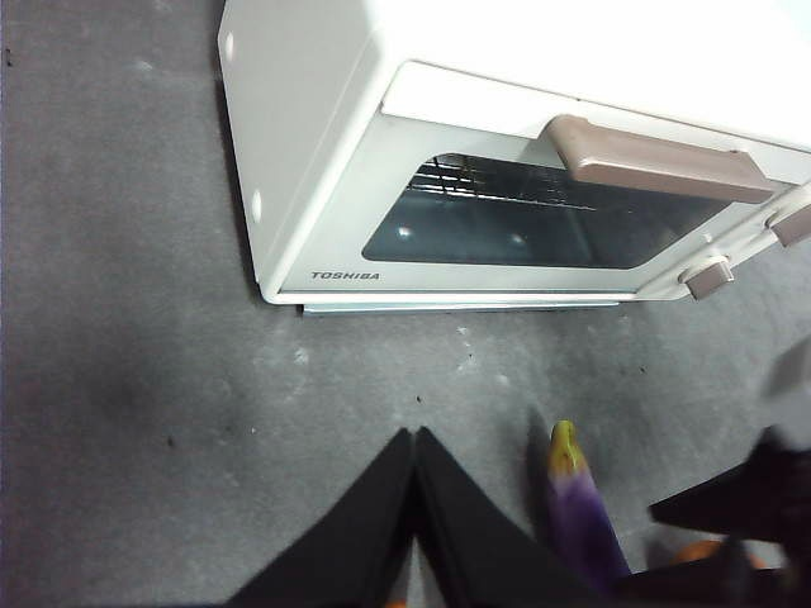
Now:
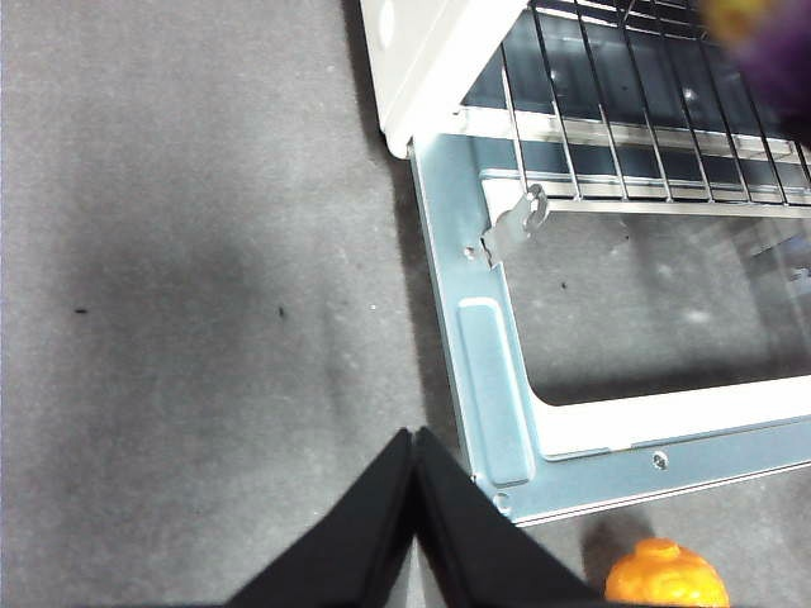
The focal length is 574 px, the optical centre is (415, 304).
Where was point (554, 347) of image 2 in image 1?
hidden
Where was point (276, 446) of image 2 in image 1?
[164, 562]
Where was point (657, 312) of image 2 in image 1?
[497, 415]
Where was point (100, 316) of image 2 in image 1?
[8, 459]
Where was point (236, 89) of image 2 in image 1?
[134, 254]
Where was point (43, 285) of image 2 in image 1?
out of view
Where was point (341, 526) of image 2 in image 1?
on the gripper
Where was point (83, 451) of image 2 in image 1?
out of view
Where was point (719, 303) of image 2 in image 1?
[548, 403]
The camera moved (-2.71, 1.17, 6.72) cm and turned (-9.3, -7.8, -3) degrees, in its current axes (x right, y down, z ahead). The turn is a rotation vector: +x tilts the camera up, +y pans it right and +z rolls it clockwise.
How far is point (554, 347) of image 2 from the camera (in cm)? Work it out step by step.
In image 1: hidden, so can't triangulate
Estimated depth ≈ 28.8 cm
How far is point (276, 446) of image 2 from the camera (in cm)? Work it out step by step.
In image 1: (164, 562)
Lens distortion: small
Corrected for the turn = (164, 562) rotated by (9.3, 7.8, 3) degrees = (254, 438)
Parallax in x = 254 − 276 = -22 px
Pixels from centre = 254 − 415 = -161 px
Depth = (focal length × move right − pixels from centre × move ahead) ÷ parallax = (574 × (-2.71) − (-161) × 6.72) ÷ (-22) = (-1555.54 − (-1081.92)) ÷ (-22) = -473.62 ÷ (-22) = 21.5 cm
